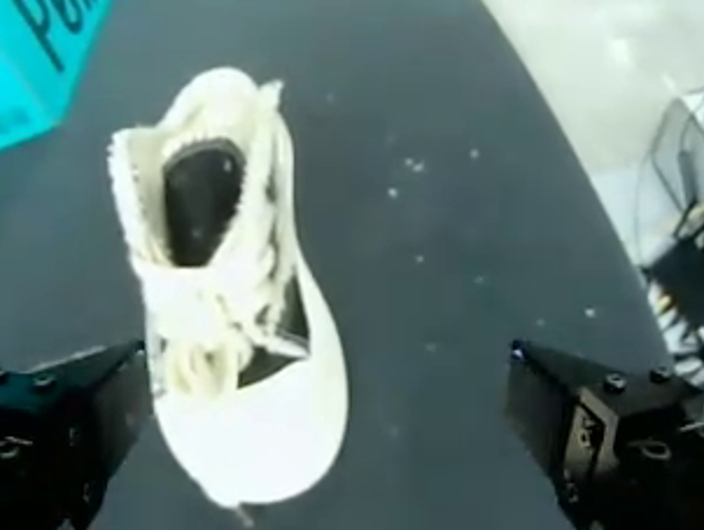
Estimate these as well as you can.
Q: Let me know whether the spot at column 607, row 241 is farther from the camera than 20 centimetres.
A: Yes.
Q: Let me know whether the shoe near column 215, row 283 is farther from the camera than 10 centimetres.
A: Yes.
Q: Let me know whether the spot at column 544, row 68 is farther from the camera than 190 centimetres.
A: No.
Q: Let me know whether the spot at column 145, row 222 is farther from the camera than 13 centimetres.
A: Yes.
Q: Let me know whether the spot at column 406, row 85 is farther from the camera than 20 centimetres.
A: Yes.
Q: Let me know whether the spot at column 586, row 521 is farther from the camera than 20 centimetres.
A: No.
